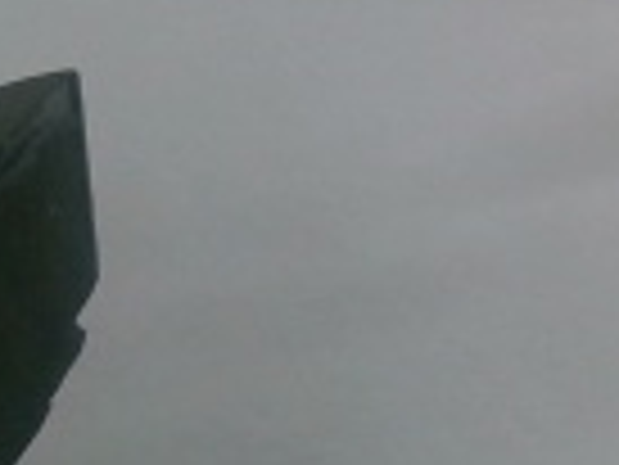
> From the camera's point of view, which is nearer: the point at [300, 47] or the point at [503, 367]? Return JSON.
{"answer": "point at [503, 367]"}
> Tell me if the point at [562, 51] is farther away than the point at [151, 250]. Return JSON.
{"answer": true}
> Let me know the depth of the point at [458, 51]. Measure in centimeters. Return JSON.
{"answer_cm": 18.3}
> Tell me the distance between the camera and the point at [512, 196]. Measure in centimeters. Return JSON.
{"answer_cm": 16.9}
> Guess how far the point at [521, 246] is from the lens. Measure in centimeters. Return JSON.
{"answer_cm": 16.5}
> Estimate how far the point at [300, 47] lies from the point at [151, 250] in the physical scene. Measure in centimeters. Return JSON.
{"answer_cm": 4.9}
